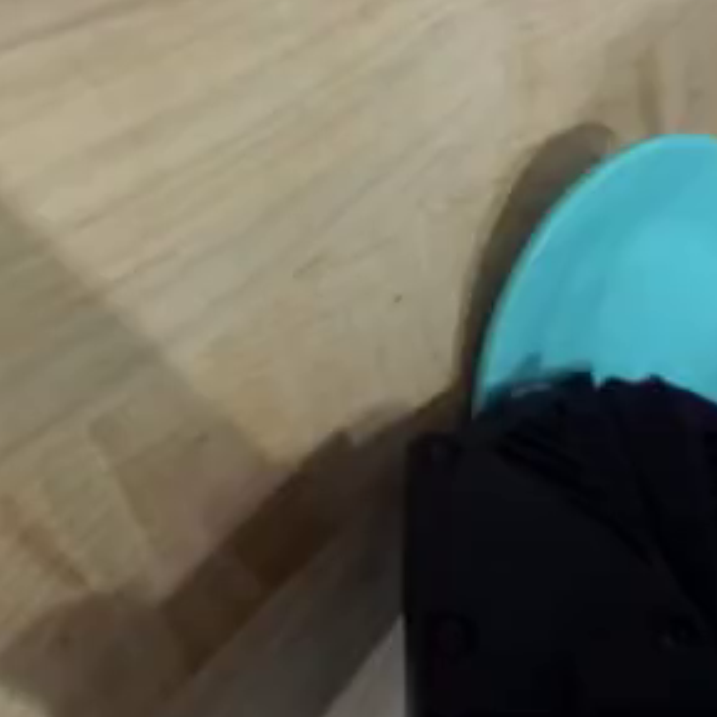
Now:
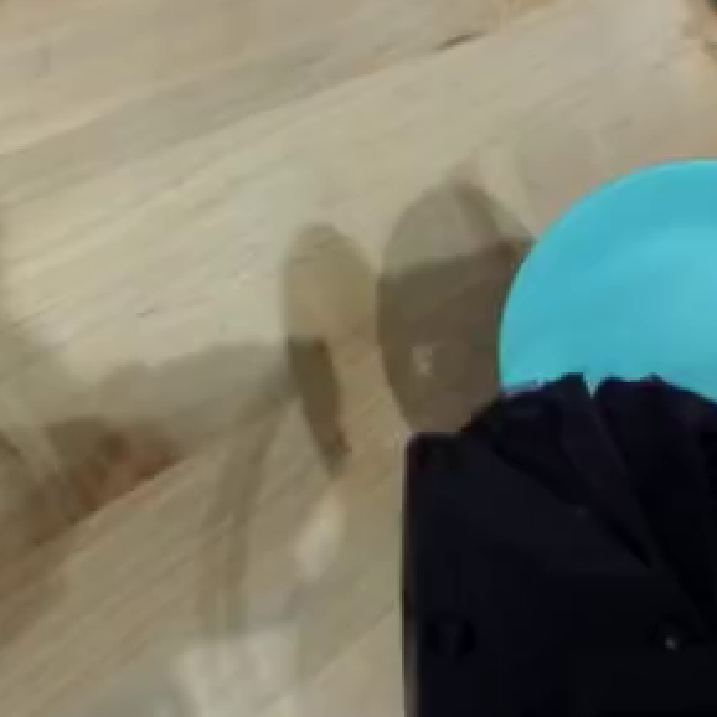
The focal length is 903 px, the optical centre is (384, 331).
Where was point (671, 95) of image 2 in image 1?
out of view
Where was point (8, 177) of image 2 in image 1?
out of view
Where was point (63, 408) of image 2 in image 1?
[155, 467]
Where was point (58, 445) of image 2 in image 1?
[142, 543]
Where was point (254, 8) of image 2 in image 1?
out of view
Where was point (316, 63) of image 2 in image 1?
out of view
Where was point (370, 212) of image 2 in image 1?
[562, 109]
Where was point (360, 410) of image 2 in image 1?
hidden
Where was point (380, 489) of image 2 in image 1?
hidden
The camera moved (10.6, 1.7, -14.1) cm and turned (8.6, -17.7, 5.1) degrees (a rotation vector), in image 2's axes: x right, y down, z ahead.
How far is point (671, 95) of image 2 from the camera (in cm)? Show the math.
Match in image 1: out of view, so can't triangulate
Depth by eye ≈ 43.9 cm
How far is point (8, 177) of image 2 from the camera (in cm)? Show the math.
Match in image 1: out of view, so can't triangulate
Depth by eye ≈ 26.0 cm
